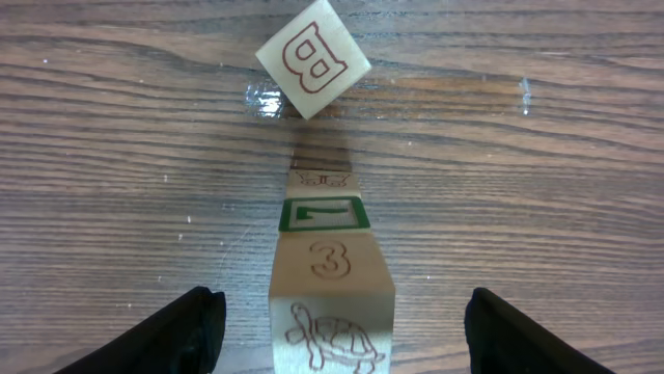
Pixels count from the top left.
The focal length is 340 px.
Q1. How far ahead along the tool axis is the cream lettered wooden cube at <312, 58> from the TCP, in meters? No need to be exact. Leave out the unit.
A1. 0.05

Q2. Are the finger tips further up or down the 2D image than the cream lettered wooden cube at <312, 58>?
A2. down

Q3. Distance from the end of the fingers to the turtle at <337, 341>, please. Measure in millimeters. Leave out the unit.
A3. 14

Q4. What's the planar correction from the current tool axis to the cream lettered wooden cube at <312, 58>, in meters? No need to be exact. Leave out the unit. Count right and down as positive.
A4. [-0.01, -0.06]

